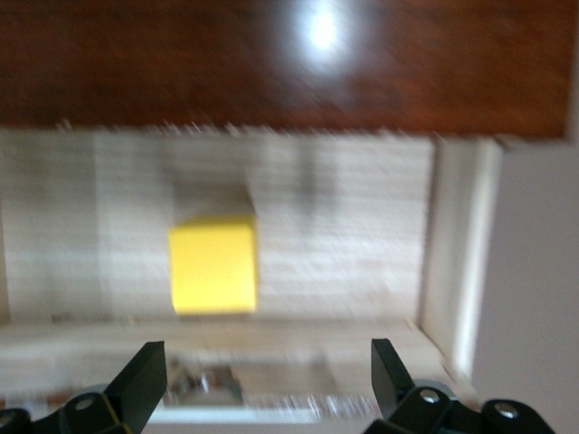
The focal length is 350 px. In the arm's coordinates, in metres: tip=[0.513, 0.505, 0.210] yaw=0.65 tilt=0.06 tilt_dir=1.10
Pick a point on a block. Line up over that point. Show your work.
Block: at (214, 264)
Spot straight below the gripper: (269, 289)
Gap right in the image ≈ -0.029 m
Gap up in the image ≈ 0.032 m
Image right, in the arm's axes = (cos(yaw), sin(yaw)) = (cos(0.65), sin(0.65)) = (0.796, 0.605)
Image up, in the arm's axes = (-sin(yaw), cos(yaw)) = (-0.605, 0.796)
Move = gap right × image right + gap up × image up = -0.029 × (0.796, 0.605) + 0.032 × (-0.605, 0.796) = (-0.042, 0.008) m
Goal = tip + move = (0.513, 0.505) + (-0.042, 0.008) = (0.471, 0.513) m
Distance to move = √((-0.042)² + 0.008²) = 0.043 m
Lined up already (within 0.02 m)? 0.043 ≥ 0.02, so no
